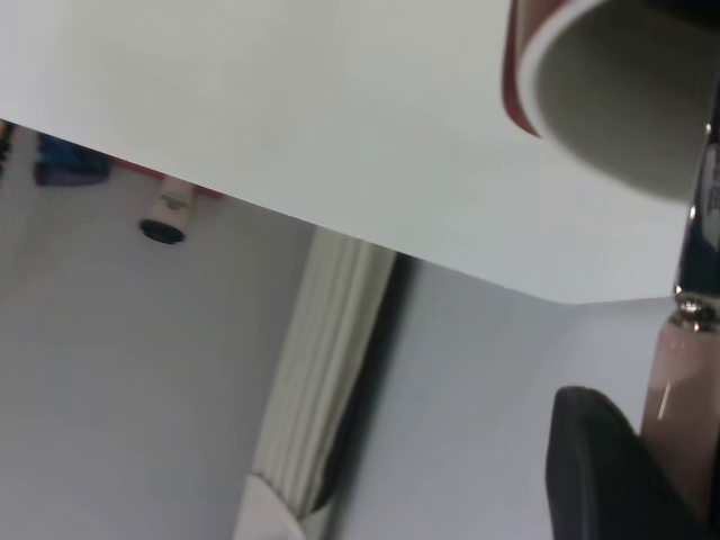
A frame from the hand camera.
Check whether the distance from the camera to the surface at [234, 407] exceeds 0.8 metres.
yes

Could you check which is nearer to the camera, the surface at [366, 185] or the surface at [99, 303]?
surface at [366, 185]

Is the surface at [631, 397] at a shallower depth than the surface at [77, 270]?
yes

Tell me the distance from the viewpoint to the surface at [360, 485]. Report lengths in meters. Number only.
1.02

